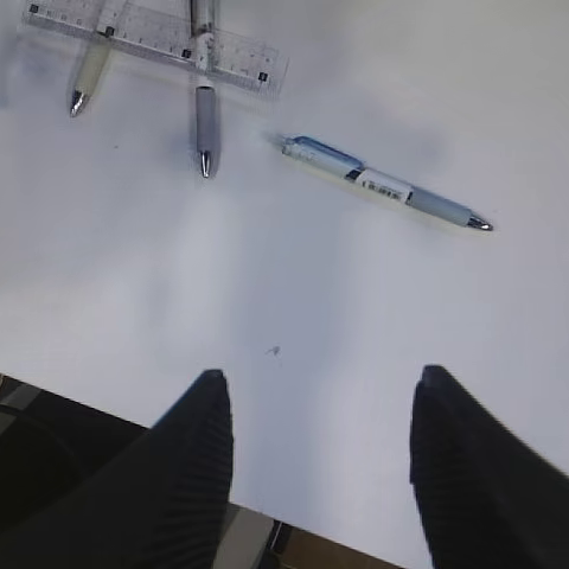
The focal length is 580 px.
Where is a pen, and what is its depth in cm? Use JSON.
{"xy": [302, 148], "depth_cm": 35.9}
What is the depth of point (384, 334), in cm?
36.2
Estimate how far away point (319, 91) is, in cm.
36.9
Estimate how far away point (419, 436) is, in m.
0.111
